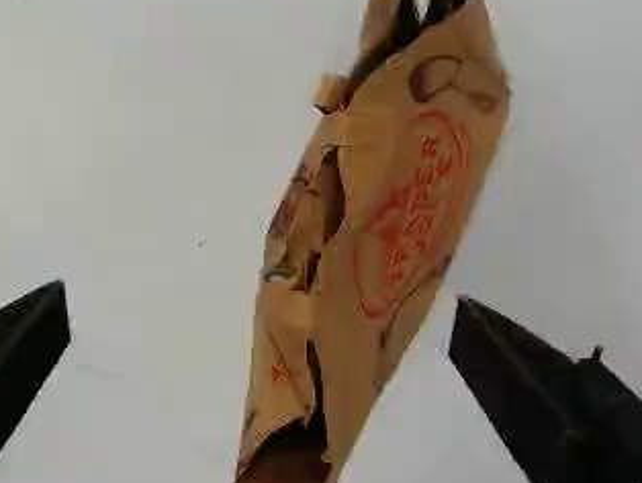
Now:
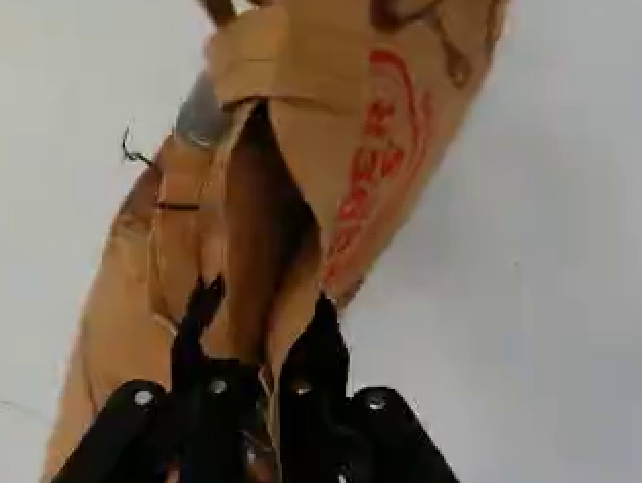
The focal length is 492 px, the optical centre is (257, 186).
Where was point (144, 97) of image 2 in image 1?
[224, 134]
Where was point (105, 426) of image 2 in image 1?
on the gripper
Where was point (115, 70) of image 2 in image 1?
[205, 114]
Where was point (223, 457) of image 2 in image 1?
on the gripper
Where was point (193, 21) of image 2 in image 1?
[263, 83]
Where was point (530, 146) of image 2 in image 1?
[501, 181]
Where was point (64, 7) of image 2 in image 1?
[171, 68]
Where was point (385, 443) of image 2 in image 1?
on the gripper
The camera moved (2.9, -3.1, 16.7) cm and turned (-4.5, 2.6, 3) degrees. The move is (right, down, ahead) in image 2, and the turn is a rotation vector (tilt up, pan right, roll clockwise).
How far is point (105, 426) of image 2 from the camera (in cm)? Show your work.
In image 1: it moves with the camera, so can't triangulate
Depth: about 11.6 cm
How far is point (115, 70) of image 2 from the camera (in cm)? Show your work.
In image 1: (205, 114)
Lens distortion: small
Corrected for the turn = (205, 114) rotated by (4.5, -2.6, -3) degrees = (177, 77)
Shift in x = 177 - 115 = 62 px
Pixels from centre = 177 - 257 = -80 px
Depth = (focal length * move right - pixels from centre * move ahead) / shift = (492 * 2.9 - (-80) * 16.7) / 62 = (1426.8 - (-1336)) / 62 = 2762.8 / 62 = 44.6 cm
